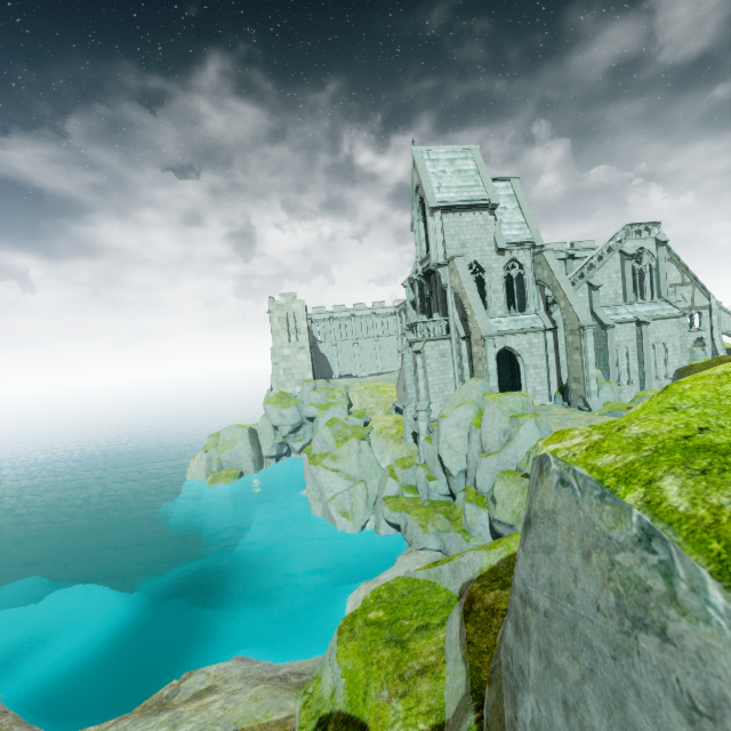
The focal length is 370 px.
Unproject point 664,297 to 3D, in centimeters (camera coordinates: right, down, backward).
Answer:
(2490, -567, -3047)

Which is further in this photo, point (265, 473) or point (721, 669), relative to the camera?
point (265, 473)

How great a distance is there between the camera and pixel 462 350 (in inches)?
1061

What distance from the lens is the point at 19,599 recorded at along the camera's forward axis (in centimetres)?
2745

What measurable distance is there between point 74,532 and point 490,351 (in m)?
65.5

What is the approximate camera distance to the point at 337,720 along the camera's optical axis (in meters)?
4.78

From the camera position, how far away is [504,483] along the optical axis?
55.5ft

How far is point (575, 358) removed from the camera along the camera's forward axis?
25094 millimetres

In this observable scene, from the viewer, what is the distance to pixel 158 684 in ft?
57.0

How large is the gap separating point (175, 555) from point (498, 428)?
123ft

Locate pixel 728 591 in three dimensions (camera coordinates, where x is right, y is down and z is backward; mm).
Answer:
(637, 396, -642)

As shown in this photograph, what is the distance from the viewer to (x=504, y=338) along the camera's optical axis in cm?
2770

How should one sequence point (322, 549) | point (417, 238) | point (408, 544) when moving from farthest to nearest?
point (417, 238) > point (322, 549) > point (408, 544)

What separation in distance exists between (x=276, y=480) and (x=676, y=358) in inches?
1599

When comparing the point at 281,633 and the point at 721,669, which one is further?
the point at 281,633

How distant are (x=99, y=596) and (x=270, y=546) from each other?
1094 cm

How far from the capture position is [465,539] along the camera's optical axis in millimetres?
18328

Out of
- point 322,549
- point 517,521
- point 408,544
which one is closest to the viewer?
point 517,521

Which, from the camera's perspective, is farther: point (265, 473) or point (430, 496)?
point (265, 473)

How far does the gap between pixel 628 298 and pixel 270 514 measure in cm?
3608

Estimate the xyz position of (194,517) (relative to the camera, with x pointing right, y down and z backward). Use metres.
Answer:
(-18.32, 16.36, -39.22)

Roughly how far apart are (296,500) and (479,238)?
28.0 metres

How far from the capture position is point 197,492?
141 ft
